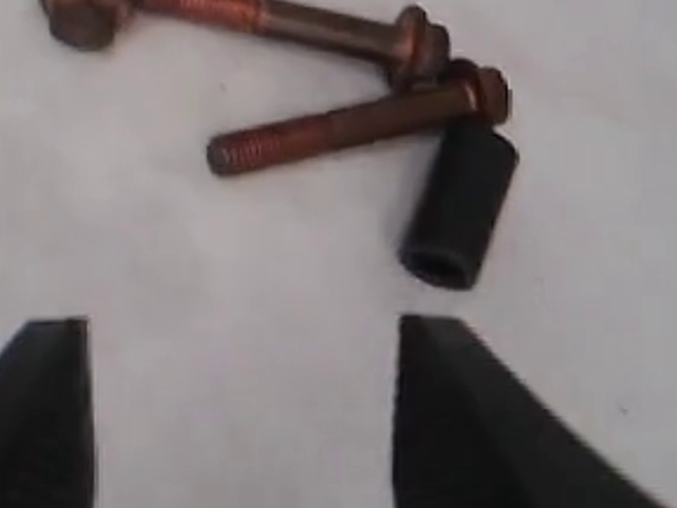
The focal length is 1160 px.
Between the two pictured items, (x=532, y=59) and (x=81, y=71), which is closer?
(x=81, y=71)

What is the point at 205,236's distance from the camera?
0.239m

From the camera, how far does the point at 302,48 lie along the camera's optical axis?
0.259 m

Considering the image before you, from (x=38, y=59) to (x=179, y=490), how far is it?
89mm

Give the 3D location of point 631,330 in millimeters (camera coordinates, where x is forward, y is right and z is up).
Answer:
(281, 67, -17)

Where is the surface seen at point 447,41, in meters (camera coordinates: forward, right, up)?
(0.261, 0.025, 0.048)

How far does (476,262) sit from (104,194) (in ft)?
0.255

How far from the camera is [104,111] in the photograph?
23.4 cm

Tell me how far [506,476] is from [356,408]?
157 millimetres

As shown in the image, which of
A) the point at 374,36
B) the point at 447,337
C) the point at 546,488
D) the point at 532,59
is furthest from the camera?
the point at 532,59

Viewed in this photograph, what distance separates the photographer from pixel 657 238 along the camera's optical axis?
0.955 feet

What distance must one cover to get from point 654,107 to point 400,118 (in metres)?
0.083

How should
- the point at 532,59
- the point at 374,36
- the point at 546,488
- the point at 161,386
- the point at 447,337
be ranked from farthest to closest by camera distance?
the point at 532,59
the point at 374,36
the point at 161,386
the point at 447,337
the point at 546,488

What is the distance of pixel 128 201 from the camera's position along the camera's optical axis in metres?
0.233

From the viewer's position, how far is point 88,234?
0.227 metres

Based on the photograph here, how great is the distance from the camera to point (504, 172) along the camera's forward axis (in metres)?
0.254

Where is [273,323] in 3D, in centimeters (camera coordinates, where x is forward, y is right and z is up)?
(24.1, -1.3, -1.4)

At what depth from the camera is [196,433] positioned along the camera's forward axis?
0.229 m

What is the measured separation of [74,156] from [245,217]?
0.038m

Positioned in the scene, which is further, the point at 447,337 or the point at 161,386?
the point at 161,386

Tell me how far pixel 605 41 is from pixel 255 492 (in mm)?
146

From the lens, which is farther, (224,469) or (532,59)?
(532,59)

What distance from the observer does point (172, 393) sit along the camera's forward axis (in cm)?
22.9
